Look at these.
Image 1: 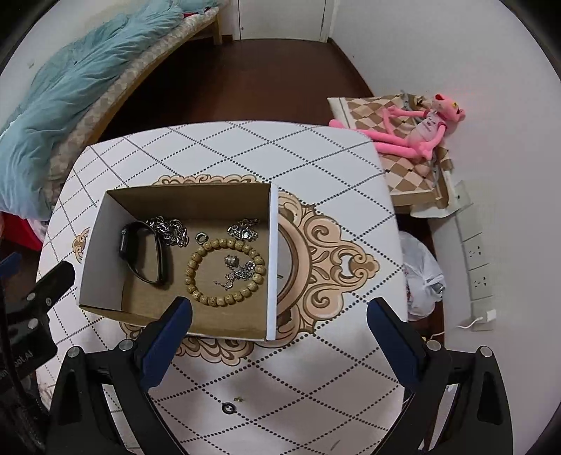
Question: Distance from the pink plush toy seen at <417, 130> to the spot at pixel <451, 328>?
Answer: In the real scene, the spot at pixel <451, 328> and the pink plush toy seen at <417, 130> are separated by 63.6 centimeters, point to point.

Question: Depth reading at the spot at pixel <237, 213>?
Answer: From the look of it, the spot at pixel <237, 213> is 21.1 centimeters from the camera.

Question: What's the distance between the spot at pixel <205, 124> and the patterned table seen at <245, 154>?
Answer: The distance of the spot at pixel <205, 124> from the patterned table seen at <245, 154> is about 9.9 centimeters.

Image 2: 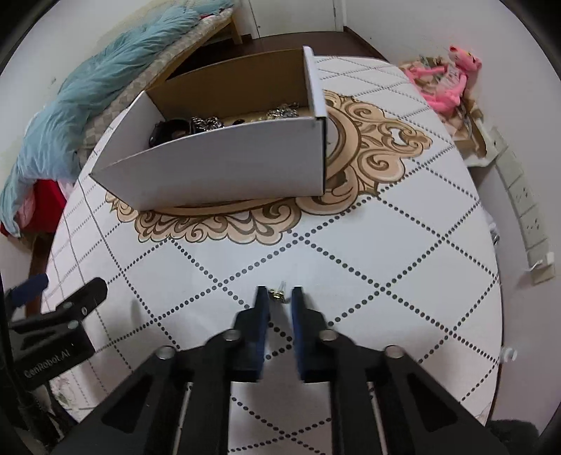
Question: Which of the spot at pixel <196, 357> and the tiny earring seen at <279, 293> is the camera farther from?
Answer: Measured from the camera, the farther of the spot at pixel <196, 357> and the tiny earring seen at <279, 293> is the tiny earring seen at <279, 293>.

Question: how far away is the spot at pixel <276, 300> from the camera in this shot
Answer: The spot at pixel <276, 300> sits 12.9 centimeters from the camera.

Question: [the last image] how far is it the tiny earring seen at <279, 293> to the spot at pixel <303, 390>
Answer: A string stretched from the tiny earring seen at <279, 293> to the spot at pixel <303, 390> would measure 6.4 centimeters.

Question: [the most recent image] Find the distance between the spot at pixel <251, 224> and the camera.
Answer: The spot at pixel <251, 224> sits 15.2 centimeters from the camera.

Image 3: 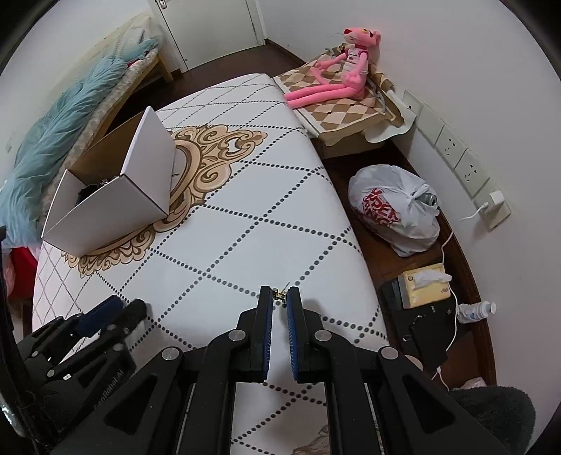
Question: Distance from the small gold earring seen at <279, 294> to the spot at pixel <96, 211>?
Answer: From the spot at pixel <96, 211> to the small gold earring seen at <279, 294> it is 18.1 centimeters.

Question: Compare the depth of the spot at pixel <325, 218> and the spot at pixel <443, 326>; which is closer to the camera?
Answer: From the camera's viewpoint, the closer of the spot at pixel <325, 218> and the spot at pixel <443, 326> is the spot at pixel <325, 218>.

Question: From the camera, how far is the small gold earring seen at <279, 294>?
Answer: The range from the camera to the small gold earring seen at <279, 294> is 14.1 centimeters.

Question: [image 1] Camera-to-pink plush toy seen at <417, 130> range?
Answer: The distance from the camera to the pink plush toy seen at <417, 130> is 50.9 centimeters.

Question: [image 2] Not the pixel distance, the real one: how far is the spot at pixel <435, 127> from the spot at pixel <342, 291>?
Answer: The distance of the spot at pixel <435, 127> from the spot at pixel <342, 291> is about 20.0 centimeters.

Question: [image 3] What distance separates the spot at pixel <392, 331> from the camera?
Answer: Relative to the camera, the spot at pixel <392, 331> sits at a depth of 47.6 centimeters.

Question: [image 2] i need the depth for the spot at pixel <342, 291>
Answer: The spot at pixel <342, 291> appears at a camera distance of 12.4 centimeters.

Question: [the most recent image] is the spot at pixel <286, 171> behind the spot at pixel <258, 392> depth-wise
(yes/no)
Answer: yes

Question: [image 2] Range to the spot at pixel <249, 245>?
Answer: Measured from the camera, the spot at pixel <249, 245> is 14.6 centimeters away.

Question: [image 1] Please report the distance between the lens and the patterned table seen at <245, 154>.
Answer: Seen from the camera, the patterned table seen at <245, 154> lies at a depth of 26.5 centimeters.

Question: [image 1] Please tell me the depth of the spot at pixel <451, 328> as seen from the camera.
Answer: The distance between the lens and the spot at pixel <451, 328> is 47.7 centimeters.

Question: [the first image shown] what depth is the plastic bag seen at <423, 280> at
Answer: The plastic bag seen at <423, 280> sits 47.7 centimeters from the camera.

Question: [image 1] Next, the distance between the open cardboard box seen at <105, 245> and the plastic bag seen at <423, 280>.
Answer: The 3D distance between the open cardboard box seen at <105, 245> and the plastic bag seen at <423, 280> comes to 64.9 centimeters.

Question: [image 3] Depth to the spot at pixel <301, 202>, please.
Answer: The picture puts the spot at pixel <301, 202> at a depth of 17.1 centimeters.

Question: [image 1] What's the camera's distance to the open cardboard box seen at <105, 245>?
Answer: In camera coordinates, the open cardboard box seen at <105, 245> has a depth of 16.5 centimeters.

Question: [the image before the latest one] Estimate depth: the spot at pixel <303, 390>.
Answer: The estimated depth of the spot at pixel <303, 390> from the camera is 10.5 centimeters.

